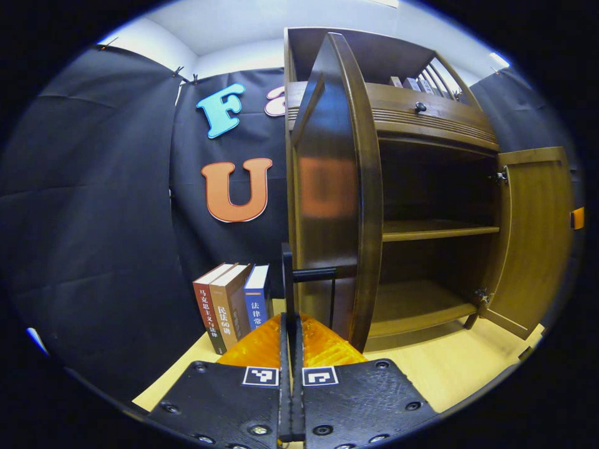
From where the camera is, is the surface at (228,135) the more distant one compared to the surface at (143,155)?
Yes.
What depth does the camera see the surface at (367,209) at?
Close to 0.114 meters.
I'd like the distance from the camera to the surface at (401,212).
Roughly 0.641 meters from the viewpoint.
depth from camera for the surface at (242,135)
It's roughly 0.771 meters from the lens.
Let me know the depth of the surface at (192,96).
That's 0.729 meters.
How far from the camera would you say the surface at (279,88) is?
Estimated at 0.744 meters.
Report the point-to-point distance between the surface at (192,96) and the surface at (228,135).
Roughly 0.397 meters in a straight line.
